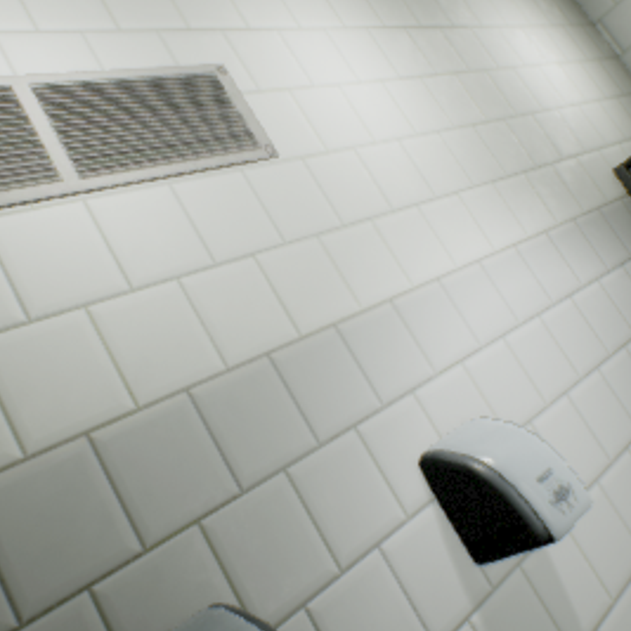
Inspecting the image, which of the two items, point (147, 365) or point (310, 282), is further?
point (310, 282)

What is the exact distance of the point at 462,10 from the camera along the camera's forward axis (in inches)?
134

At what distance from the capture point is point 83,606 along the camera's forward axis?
4.32 feet

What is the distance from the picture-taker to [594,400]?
252cm

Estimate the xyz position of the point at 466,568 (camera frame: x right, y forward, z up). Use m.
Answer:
(0.36, 1.87, -0.60)

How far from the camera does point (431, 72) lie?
116 inches

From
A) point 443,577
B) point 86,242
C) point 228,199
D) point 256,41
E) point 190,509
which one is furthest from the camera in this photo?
point 256,41

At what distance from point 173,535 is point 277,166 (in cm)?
111

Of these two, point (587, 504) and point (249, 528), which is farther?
point (587, 504)

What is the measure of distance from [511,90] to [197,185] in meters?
1.91

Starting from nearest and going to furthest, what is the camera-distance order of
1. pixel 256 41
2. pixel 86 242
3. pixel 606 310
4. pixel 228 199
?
pixel 86 242 < pixel 228 199 < pixel 256 41 < pixel 606 310

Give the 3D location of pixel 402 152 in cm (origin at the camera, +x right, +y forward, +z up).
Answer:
(29, 257, 56)

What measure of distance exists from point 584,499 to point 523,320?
76 cm

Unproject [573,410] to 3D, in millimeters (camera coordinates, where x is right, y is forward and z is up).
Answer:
(803, 2426, -288)

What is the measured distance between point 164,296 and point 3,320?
1.21 ft

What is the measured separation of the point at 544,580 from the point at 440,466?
1.43 ft

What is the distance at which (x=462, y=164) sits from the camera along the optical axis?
276 centimetres

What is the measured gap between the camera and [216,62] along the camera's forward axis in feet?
7.27

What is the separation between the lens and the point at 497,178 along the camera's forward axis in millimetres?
2856

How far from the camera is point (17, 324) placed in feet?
4.84

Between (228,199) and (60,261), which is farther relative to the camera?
(228,199)

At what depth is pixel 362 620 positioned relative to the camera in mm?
1631

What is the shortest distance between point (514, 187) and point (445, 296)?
801 mm
